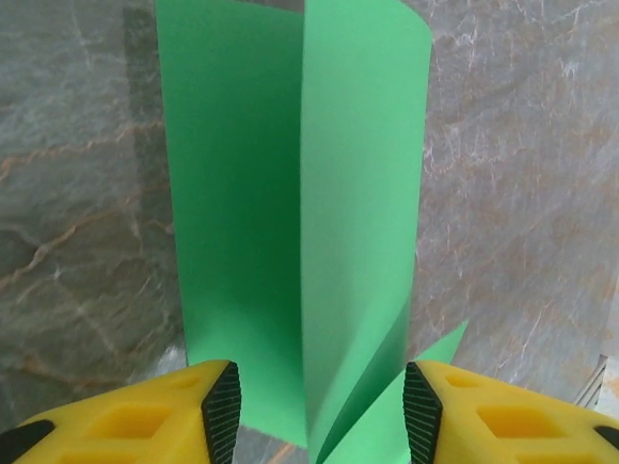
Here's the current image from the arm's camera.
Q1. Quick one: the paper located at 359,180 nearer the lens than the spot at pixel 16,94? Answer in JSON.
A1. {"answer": false}

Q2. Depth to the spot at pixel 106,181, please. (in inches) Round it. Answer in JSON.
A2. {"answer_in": 3}

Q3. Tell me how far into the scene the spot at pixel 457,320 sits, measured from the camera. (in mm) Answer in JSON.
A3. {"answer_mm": 211}

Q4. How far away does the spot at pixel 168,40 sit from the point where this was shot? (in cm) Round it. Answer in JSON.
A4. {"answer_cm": 8}

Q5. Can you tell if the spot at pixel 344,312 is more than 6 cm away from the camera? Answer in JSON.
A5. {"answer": true}

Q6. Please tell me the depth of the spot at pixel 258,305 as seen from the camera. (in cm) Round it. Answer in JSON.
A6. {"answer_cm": 11}

